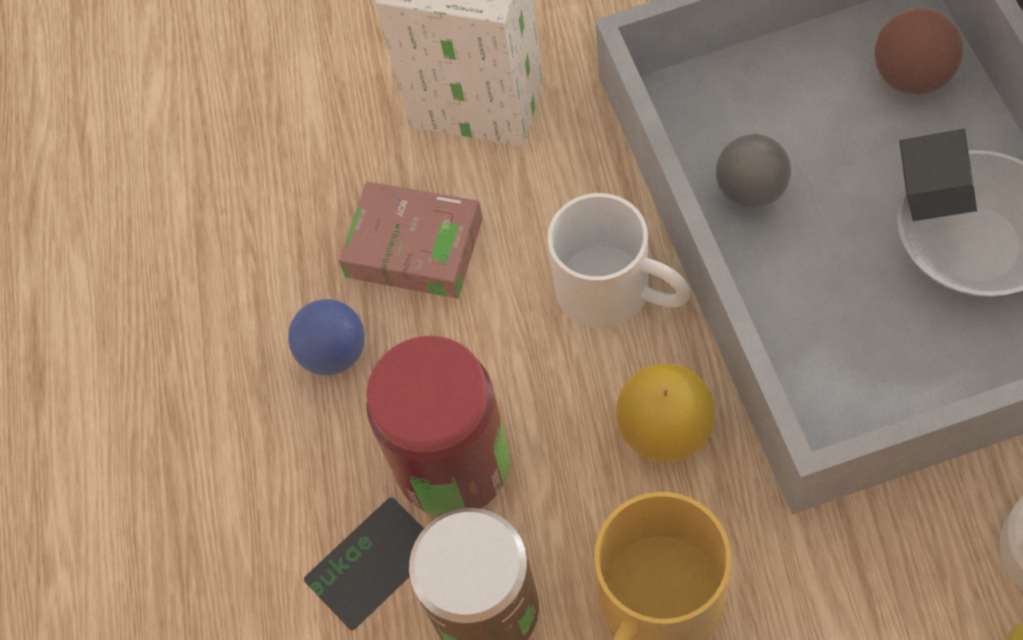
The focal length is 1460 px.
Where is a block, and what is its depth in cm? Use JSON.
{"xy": [937, 175], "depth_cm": 102.7}
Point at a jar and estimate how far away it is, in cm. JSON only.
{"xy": [438, 424], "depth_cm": 92.4}
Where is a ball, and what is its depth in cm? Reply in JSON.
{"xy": [918, 51], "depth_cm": 110.5}
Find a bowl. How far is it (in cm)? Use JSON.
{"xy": [976, 237], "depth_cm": 109.2}
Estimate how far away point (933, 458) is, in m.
1.010
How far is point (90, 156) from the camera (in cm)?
121.0
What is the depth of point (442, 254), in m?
1.104
